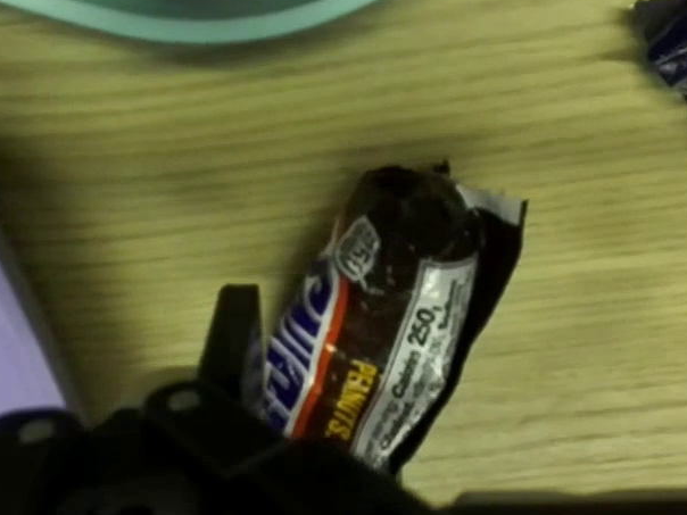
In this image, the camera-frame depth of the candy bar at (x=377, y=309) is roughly 6.0 inches.
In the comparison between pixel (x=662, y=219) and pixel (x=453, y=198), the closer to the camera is pixel (x=453, y=198).
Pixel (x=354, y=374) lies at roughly 6.1 inches from the camera.
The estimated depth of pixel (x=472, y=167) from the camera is 6.8 inches.
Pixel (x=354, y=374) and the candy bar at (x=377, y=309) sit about 0.5 inches from each other.
